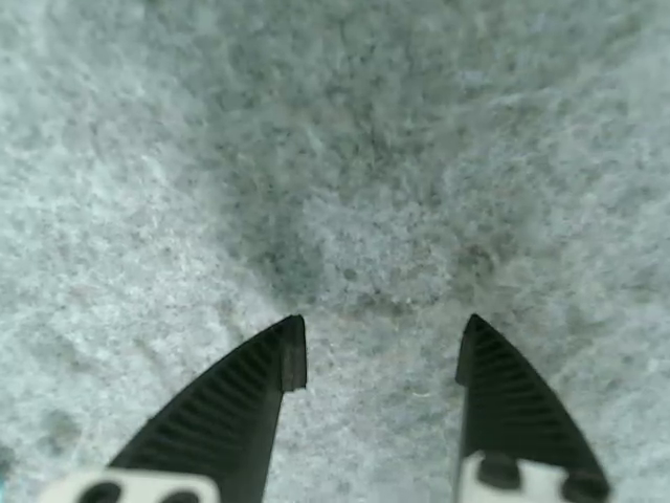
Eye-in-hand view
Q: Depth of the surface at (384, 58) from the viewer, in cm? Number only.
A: 9.3
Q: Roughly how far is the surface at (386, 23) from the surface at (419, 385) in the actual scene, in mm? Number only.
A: 104
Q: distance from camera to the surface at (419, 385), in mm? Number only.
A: 147
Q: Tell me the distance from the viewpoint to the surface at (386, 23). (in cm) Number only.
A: 8.9
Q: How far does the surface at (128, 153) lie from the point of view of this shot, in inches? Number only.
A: 4.0
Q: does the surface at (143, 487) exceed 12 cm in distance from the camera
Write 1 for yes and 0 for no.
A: 0
